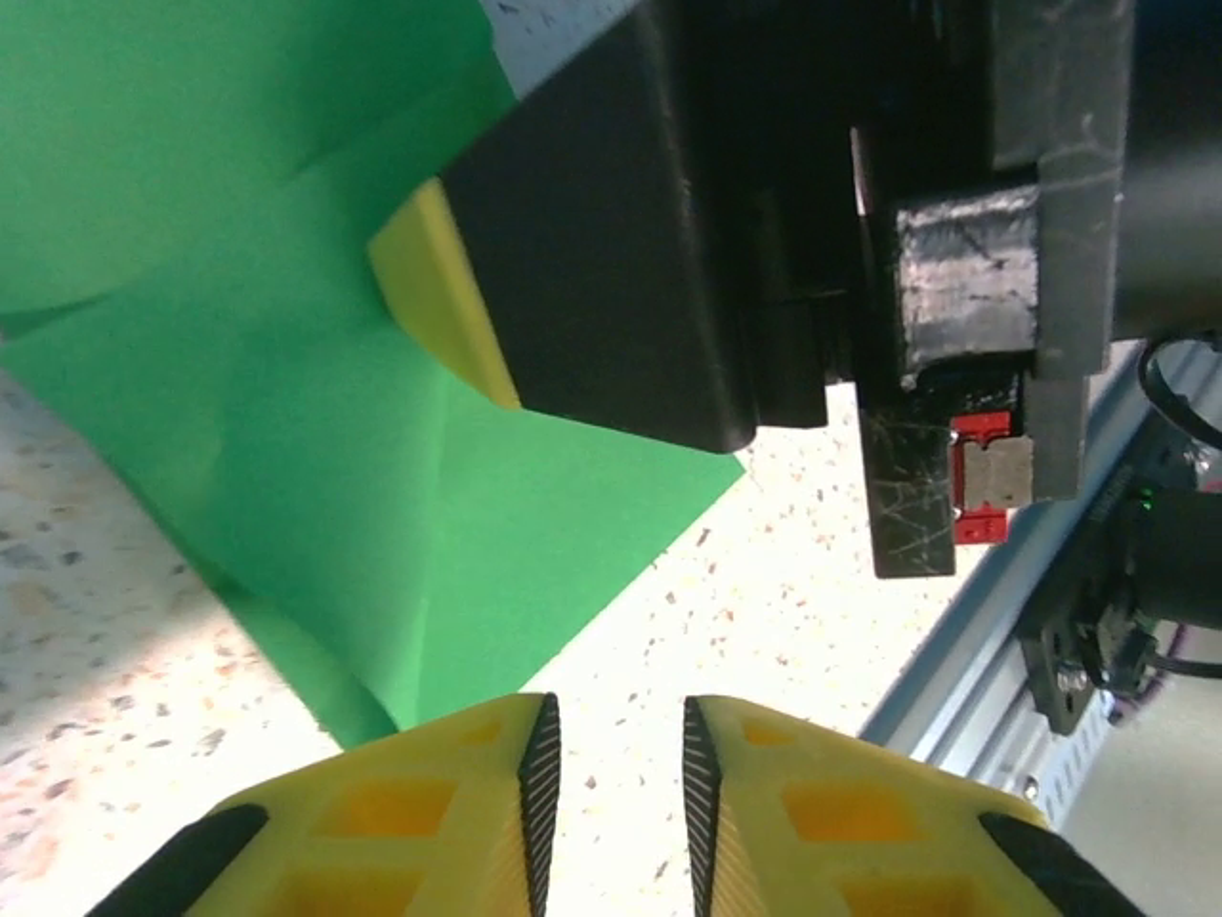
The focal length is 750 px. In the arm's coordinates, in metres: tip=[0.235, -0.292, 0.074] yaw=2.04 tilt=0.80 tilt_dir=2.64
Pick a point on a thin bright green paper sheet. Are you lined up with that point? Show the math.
Thin bright green paper sheet: pixel (409, 539)
Going straight down, the gripper lands at: (410, 623)
Error right in the picture ≈ 0.001 m
Error up in the picture ≈ 0.017 m
Picture right, in the arm's axes = (cos(yaw), sin(yaw)) = (cos(2.04), sin(2.04)) = (-0.452, 0.892)
Picture up, in the arm's axes = (-sin(yaw), cos(yaw)) = (-0.892, -0.452)
Move = error right × picture right + error up × picture up = 0.001 × (-0.452, 0.892) + 0.017 × (-0.892, -0.452) = (-0.016, -0.007) m
New position = tip + move = (0.235, -0.292) + (-0.016, -0.007) = (0.219, -0.299) m
Distance to move = √((-0.016)² + (-0.007)²) = 0.017 m
Lined up (within 0.02 m)? 0.017 < 0.02, so yes
